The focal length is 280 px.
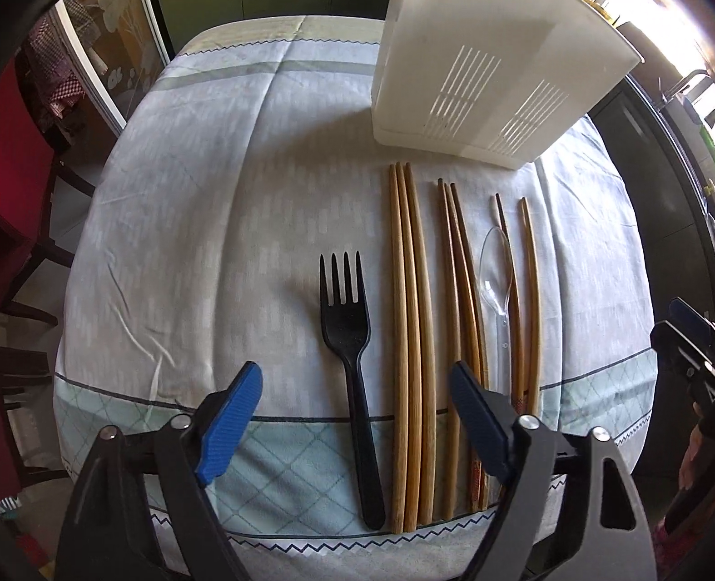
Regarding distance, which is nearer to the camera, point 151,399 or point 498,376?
point 151,399

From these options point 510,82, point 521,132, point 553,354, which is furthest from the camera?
point 553,354

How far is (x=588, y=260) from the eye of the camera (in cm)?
19.0

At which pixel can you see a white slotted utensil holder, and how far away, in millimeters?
(485, 82), 112 millimeters

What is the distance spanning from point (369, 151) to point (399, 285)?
0.098 m

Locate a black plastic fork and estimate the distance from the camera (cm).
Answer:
(353, 360), 14.6 cm

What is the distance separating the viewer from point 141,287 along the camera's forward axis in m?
0.139

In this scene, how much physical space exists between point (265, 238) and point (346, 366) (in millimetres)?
86

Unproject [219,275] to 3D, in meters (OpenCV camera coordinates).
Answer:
(-0.080, -0.009, 0.148)

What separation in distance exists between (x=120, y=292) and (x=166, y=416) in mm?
87

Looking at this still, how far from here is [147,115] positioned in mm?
166

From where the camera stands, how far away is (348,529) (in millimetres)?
125

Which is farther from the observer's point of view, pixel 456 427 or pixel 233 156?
pixel 233 156

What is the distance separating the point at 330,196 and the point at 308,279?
54 mm

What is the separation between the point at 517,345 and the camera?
161 millimetres

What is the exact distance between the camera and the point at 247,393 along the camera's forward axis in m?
0.095

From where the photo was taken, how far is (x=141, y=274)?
14.1cm

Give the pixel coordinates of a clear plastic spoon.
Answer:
(496,278)

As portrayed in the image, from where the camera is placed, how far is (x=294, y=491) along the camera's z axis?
127mm

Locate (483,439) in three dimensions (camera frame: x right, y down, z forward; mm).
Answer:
(41, 48, 75)
